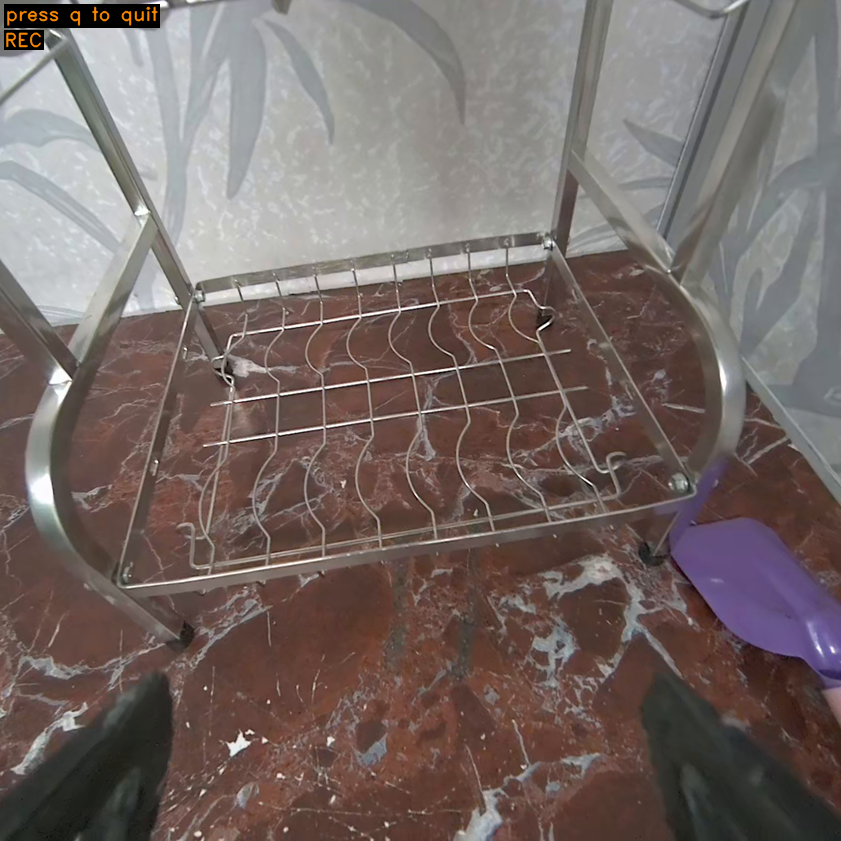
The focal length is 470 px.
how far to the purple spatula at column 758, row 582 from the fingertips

0.282 metres.

